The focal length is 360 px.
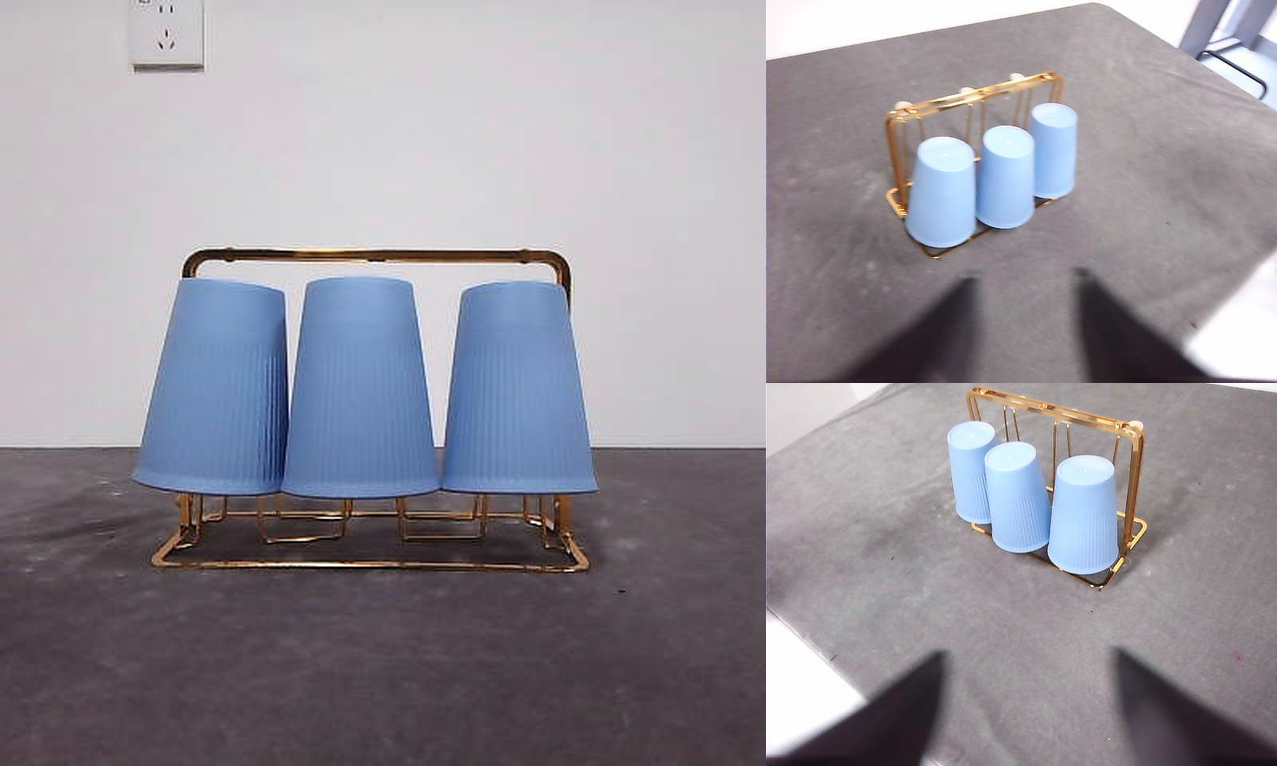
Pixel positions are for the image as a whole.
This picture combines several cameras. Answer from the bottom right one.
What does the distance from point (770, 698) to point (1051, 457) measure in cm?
52.5

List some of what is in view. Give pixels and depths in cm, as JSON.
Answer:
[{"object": "cupholder", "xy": [1133, 478], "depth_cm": 36.4}]

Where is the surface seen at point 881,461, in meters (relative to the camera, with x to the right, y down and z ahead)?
(-0.281, -0.215, 0.693)

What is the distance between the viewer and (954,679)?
1.290ft

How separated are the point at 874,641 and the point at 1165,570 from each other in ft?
1.192

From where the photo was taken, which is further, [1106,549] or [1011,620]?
[1011,620]

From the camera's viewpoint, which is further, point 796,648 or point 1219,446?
point 1219,446

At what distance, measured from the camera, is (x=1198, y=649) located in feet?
1.227

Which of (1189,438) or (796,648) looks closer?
(796,648)

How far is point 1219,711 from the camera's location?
33.4 cm

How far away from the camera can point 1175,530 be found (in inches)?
18.77

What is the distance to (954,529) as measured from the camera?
54.5 centimetres

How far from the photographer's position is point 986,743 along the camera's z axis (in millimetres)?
348

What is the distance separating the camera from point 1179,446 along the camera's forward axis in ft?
1.917

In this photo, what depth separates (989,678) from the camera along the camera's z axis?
38.8 cm

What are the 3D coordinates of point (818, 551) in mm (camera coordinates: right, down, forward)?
(-323, -33, 558)

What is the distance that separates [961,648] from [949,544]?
0.575 feet

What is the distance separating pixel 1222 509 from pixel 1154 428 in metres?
0.222
